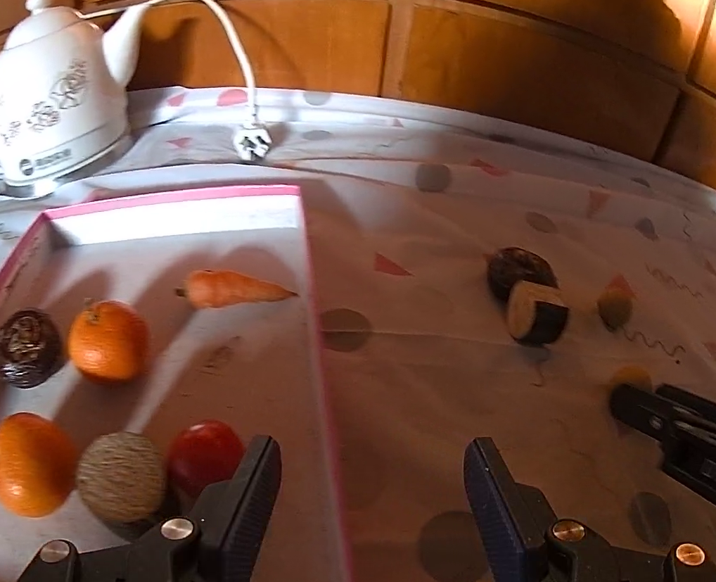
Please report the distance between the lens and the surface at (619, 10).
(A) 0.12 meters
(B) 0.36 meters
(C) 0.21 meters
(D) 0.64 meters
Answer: B
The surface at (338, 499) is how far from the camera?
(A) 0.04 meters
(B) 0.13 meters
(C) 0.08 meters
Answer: B
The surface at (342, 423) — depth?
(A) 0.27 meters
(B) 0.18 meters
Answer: B
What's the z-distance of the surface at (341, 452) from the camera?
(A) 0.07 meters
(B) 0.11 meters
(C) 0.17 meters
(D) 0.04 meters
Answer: C
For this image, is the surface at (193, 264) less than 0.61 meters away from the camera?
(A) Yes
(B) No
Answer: A
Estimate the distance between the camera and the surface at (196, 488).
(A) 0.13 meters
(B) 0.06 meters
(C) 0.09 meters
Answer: A
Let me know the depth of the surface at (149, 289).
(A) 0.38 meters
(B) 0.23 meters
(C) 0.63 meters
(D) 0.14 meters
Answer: B
